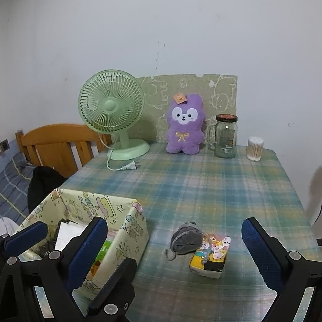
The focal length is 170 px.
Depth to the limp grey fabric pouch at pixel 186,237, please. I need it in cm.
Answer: The limp grey fabric pouch at pixel 186,237 sits about 24.9 cm away.
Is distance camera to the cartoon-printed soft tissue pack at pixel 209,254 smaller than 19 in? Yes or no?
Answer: Yes.
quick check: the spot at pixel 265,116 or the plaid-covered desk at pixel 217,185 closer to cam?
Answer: The plaid-covered desk at pixel 217,185 is nearer the lens.
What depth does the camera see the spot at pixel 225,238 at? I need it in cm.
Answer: Depth: 25.5 cm.
